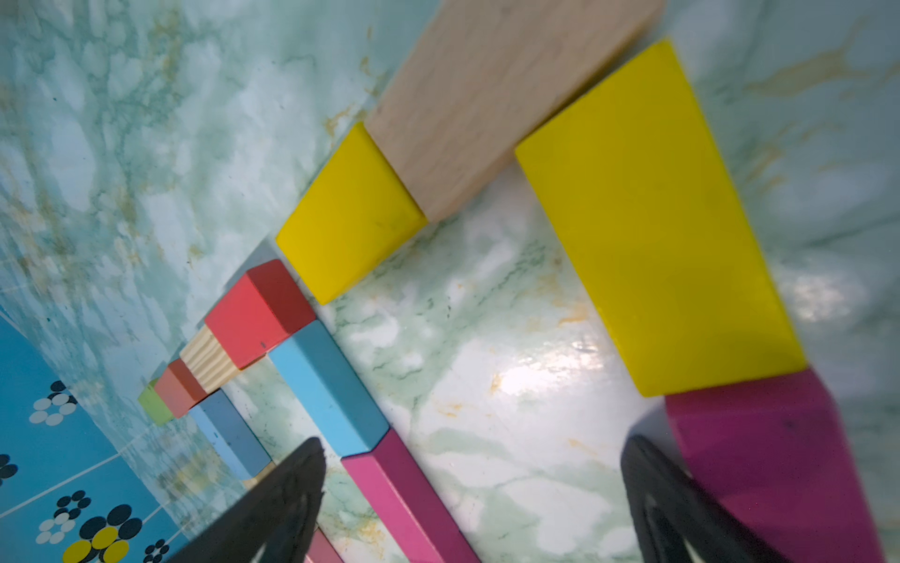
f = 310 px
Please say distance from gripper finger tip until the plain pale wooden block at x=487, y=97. Roughly 9.0 centimetres.
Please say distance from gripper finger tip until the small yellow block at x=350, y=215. Roughly 7.5 centimetres.
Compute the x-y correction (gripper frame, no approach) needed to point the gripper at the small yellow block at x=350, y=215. 3.4 centimetres left and 6.2 centimetres up.
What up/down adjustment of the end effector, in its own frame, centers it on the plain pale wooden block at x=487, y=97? 9.0 centimetres up.
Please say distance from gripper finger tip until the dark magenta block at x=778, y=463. Roughly 7.1 centimetres.
